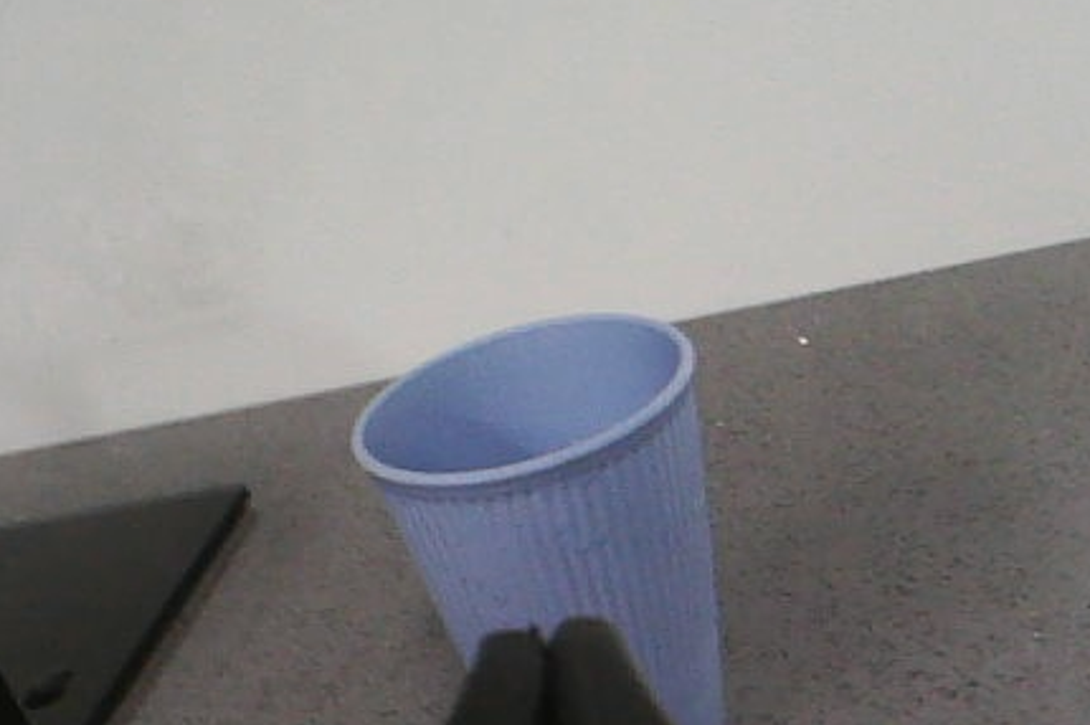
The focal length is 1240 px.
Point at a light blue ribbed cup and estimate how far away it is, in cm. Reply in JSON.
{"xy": [584, 520], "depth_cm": 26.0}
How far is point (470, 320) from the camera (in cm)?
59.8
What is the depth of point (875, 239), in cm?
56.1
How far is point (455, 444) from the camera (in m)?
0.321
